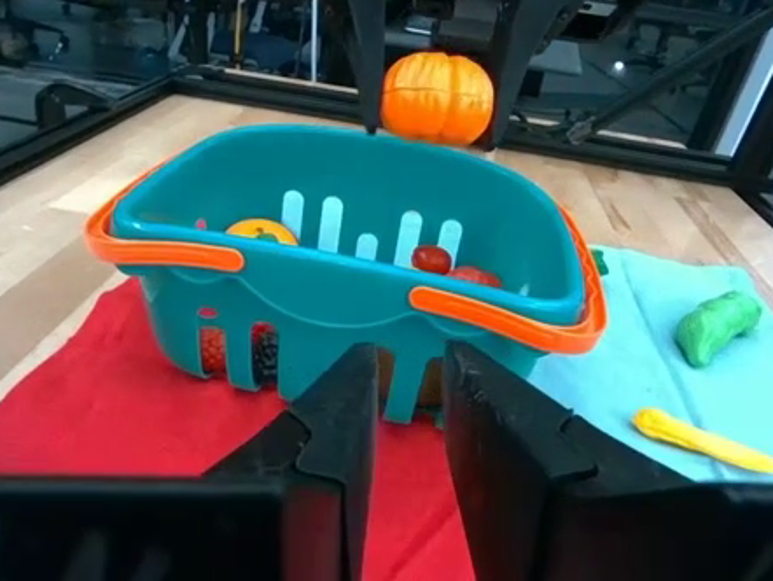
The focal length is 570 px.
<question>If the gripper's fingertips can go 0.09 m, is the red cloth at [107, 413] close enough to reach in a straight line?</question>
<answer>nope</answer>
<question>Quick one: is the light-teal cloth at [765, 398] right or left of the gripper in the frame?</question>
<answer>right</answer>
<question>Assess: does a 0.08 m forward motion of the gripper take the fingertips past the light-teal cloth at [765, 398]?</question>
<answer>nope</answer>
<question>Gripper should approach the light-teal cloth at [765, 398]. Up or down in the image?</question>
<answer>down</answer>
